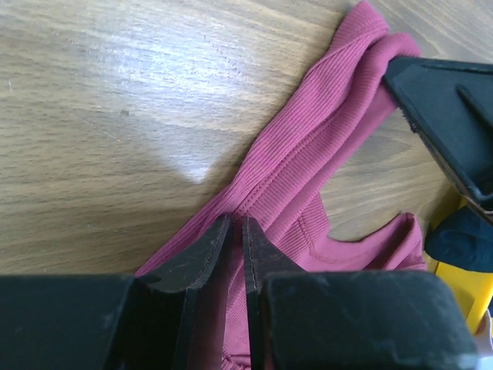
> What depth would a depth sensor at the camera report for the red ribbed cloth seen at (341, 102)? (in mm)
160
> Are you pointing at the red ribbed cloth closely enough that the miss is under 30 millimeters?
No
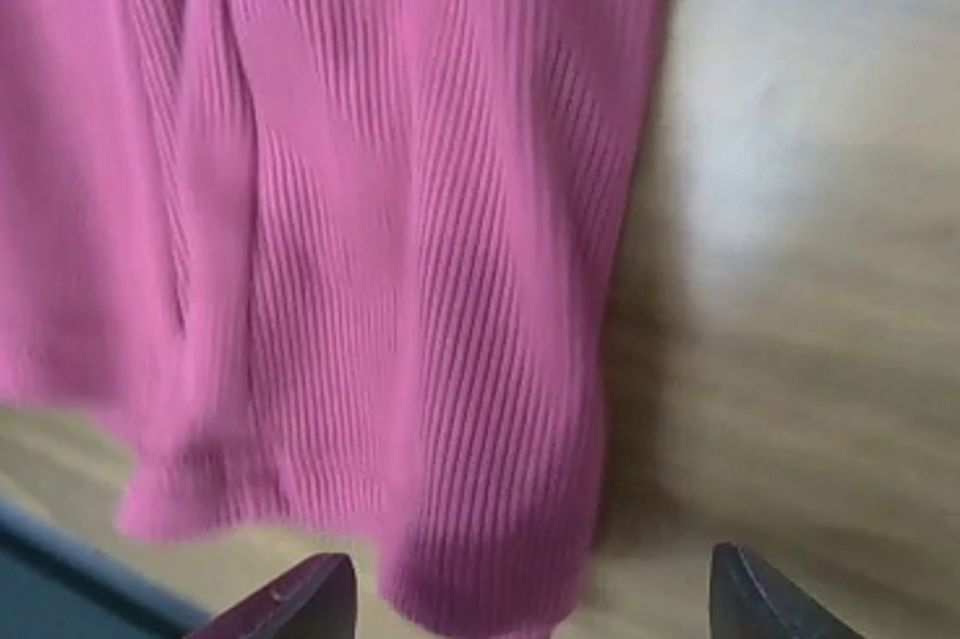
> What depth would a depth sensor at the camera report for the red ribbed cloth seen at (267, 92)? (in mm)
161
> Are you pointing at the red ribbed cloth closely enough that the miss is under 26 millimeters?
No
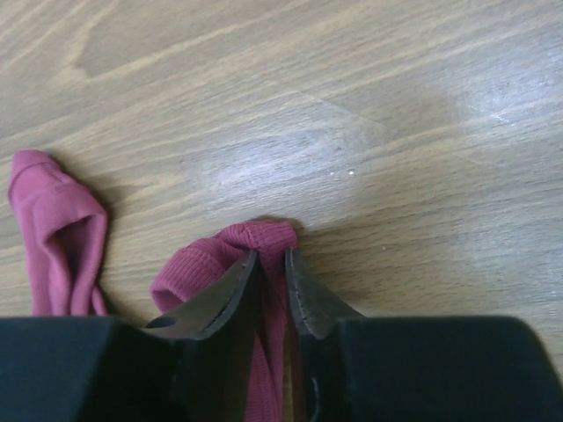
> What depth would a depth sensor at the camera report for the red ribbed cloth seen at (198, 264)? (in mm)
141
